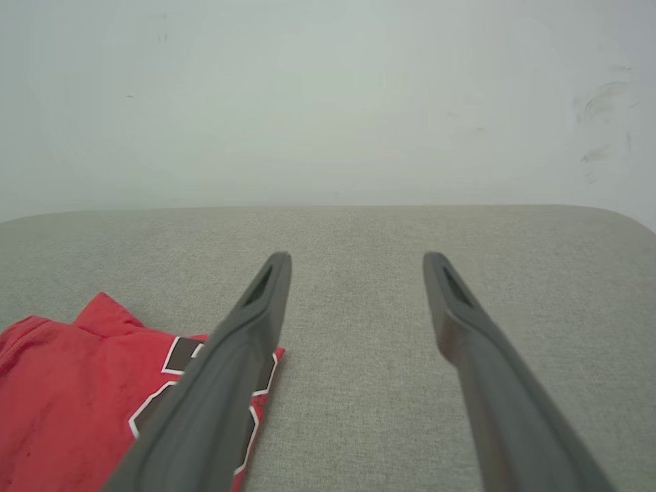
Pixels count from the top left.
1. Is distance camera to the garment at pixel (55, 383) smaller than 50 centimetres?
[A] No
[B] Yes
[B] Yes
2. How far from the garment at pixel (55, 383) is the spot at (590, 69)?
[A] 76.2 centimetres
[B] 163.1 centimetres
[A] 76.2 centimetres
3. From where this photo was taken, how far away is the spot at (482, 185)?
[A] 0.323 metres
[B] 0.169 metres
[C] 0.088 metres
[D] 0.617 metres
[D] 0.617 metres
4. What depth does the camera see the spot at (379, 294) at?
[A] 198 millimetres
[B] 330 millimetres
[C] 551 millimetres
[B] 330 millimetres
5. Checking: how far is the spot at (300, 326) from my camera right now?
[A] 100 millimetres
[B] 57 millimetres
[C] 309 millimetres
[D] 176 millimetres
[C] 309 millimetres
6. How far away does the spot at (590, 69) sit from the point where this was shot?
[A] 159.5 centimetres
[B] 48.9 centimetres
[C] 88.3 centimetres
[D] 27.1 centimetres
[B] 48.9 centimetres
